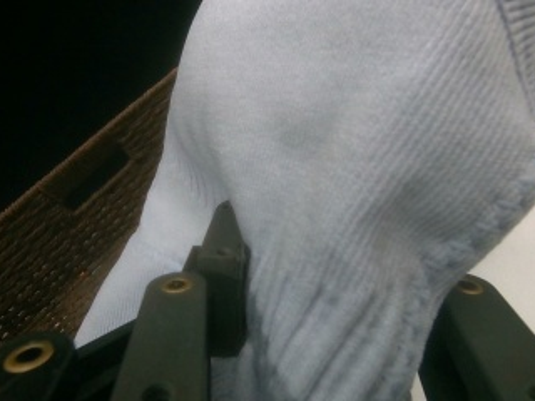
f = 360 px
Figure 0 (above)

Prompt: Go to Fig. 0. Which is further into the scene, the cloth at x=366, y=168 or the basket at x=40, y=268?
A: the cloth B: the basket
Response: B

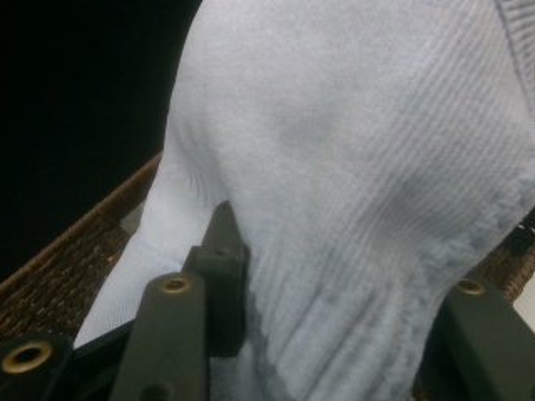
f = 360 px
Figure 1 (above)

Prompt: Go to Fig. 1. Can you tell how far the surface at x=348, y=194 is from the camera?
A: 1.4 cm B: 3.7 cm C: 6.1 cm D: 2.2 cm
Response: C

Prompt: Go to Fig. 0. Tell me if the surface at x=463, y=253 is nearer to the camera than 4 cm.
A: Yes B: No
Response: B

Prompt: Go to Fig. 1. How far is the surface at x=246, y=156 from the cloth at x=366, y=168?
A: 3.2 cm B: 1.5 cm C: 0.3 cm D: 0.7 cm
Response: A

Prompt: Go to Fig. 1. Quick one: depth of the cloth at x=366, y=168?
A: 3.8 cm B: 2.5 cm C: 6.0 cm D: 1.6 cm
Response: C

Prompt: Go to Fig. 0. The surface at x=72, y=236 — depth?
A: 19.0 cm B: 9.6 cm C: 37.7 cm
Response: C

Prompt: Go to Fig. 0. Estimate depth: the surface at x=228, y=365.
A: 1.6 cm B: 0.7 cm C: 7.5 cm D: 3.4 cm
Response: C

